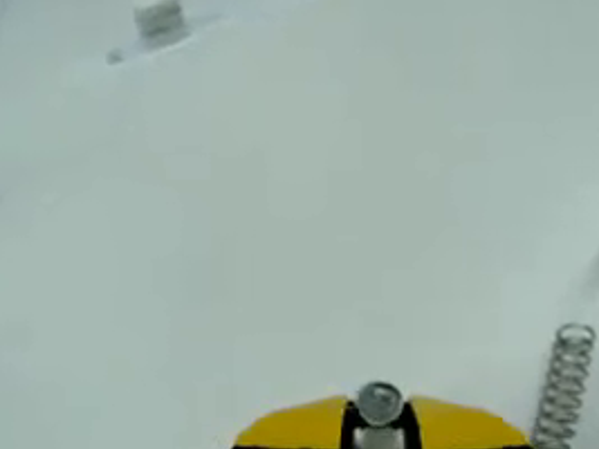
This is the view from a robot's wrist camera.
### distance camera the spot at <205, 191>
Options: 0.492 m | 0.239 m | 1.015 m
0.239 m

### Find the distance between the spot at <362, 104> and the camera.
Options: 0.588 m | 0.274 m
0.274 m

### Please identify which of the spot at <243, 270> and the held pin near <375, 414> is nearest the camera.
Options: the held pin near <375, 414> | the spot at <243, 270>
the held pin near <375, 414>

### Distance of the spot at <28, 185> from the lens?
Options: 0.146 m | 0.257 m
0.257 m

